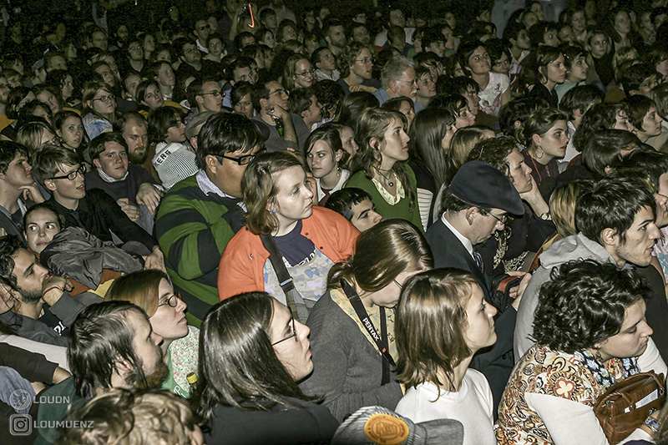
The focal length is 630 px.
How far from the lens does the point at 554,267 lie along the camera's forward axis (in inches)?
104

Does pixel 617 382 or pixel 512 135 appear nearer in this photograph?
pixel 617 382

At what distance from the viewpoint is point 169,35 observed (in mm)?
10641

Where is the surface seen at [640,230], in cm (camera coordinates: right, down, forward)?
(145, 4, 296)

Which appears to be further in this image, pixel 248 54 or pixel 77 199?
pixel 248 54

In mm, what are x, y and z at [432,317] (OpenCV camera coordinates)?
(358, 345, 2264)

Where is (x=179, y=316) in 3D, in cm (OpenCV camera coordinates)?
(-70, 43, 284)

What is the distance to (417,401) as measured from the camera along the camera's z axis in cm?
228

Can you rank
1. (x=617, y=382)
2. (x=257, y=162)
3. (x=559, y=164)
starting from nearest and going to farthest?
(x=617, y=382)
(x=257, y=162)
(x=559, y=164)

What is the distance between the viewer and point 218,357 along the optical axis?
201cm

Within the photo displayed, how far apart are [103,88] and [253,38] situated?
3.82m

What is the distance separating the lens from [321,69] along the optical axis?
8.21 metres

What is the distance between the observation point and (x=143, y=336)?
2.43m

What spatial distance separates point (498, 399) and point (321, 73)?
5.97 metres

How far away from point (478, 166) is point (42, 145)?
3.58 meters

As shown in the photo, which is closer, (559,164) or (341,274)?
(341,274)

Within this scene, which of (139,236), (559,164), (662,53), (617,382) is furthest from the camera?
(662,53)

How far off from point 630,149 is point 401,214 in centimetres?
155

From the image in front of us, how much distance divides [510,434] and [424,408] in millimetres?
385

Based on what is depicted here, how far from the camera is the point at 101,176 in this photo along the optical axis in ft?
16.9

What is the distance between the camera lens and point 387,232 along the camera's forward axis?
2619 mm

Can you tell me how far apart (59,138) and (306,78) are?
9.31 ft

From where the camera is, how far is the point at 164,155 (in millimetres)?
5117
